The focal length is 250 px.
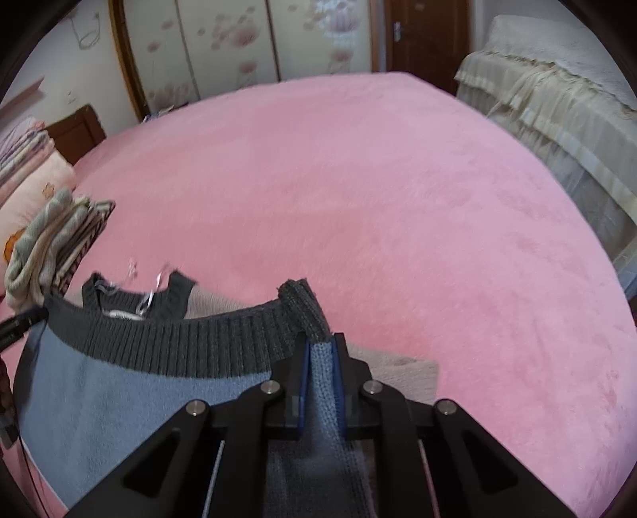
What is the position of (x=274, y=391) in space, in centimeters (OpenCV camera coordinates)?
(-1.5, 3.9, 7.5)

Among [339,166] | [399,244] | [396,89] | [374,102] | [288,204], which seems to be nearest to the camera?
[399,244]

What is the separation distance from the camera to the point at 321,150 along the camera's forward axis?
0.309 m

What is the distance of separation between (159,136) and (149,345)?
0.874m

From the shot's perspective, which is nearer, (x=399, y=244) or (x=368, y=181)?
(x=399, y=244)

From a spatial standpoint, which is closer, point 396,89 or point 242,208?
point 242,208

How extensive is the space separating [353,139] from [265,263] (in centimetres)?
25.4

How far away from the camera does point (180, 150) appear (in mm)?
443

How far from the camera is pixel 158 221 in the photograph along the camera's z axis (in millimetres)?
263

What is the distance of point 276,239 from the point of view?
0.209 m

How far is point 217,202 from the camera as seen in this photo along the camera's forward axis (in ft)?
0.855

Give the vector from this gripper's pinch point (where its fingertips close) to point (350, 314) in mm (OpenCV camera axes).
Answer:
(19, -11, 29)

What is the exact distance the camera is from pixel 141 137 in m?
0.746

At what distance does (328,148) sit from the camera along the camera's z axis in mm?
310

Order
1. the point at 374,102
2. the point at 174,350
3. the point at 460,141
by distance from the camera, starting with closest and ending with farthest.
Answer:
1. the point at 174,350
2. the point at 460,141
3. the point at 374,102

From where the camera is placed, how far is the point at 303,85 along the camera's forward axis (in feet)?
2.429

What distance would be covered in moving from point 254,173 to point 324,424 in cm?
29.3

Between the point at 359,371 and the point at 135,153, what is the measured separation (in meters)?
0.944

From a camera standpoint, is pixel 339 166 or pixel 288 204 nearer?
pixel 288 204

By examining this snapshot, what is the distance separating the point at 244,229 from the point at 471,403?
0.760 feet

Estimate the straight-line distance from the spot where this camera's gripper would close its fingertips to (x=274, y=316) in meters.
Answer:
0.032

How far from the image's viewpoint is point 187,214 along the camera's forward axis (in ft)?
0.849

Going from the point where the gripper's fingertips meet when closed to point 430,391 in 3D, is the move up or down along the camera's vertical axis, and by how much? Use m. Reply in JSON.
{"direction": "down", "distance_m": 0.023}

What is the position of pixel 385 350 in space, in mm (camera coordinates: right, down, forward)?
(40, 45, 140)

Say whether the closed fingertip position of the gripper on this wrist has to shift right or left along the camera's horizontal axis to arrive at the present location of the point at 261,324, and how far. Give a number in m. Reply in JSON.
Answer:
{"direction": "left", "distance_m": 0.035}

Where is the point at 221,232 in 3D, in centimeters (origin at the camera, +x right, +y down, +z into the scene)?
(-9.8, -4.4, 22.6)

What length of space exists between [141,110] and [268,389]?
2634 millimetres
